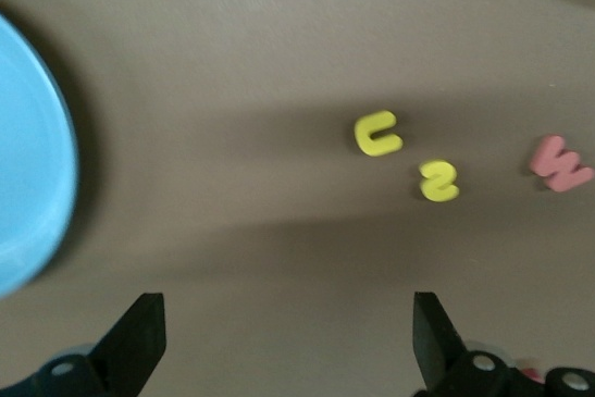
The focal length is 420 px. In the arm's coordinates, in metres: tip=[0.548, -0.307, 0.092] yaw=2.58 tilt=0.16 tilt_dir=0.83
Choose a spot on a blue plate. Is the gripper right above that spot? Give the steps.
Blue plate: at (22, 163)
Where the gripper would land: (304, 203)
Error right in the picture ≈ -0.167 m
Error up in the picture ≈ 0.030 m
Picture right, in the arm's axes = (cos(yaw), sin(yaw)) = (cos(2.58), sin(2.58)) = (-0.846, 0.533)
Picture up, in the arm's axes = (-sin(yaw), cos(yaw)) = (-0.533, -0.846)
Move = error right × picture right + error up × picture up = -0.167 × (-0.846, 0.533) + 0.030 × (-0.533, -0.846) = (0.125, -0.114) m
Goal = tip + move = (0.548, -0.307) + (0.125, -0.114) = (0.673, -0.421) m
Length of the move = √(0.125² + (-0.114)²) = 0.169 m
Lined up (within 0.02 m)? 0.169 ≥ 0.02, so no
